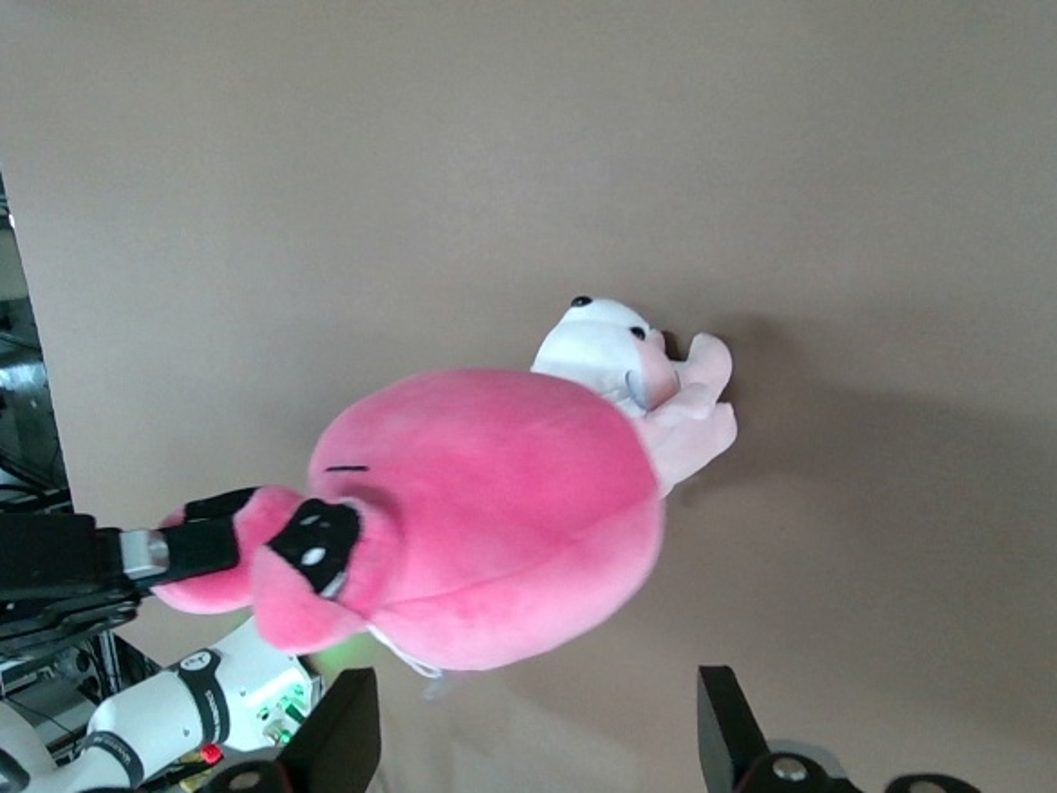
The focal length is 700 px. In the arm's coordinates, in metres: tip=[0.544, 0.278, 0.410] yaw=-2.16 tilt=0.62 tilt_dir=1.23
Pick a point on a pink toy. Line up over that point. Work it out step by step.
Pink toy: pixel (479, 519)
Going straight down, the gripper lands at: (892, 394)
Gap right in the image ≈ -0.075 m
Gap up in the image ≈ 0.005 m, ignoring height (the point only appears below the landing spot because of the viewpoint)
Image right, in the arm's axes = (cos(yaw), sin(yaw)) = (cos(-2.16), sin(-2.16)) = (-0.556, -0.831)
Image up, in the arm's axes = (-sin(yaw), cos(yaw)) = (0.831, -0.556)
Move = gap right × image right + gap up × image up = -0.075 × (-0.556, -0.831) + 0.005 × (0.831, -0.556) = (0.046, 0.060) m
New position = tip + move = (0.544, 0.278) + (0.046, 0.060) = (0.590, 0.338) m
Length of the move = √(0.046² + 0.060²) = 0.076 m
Already lined up (within 0.02 m)? 0.076 ≥ 0.02, so no
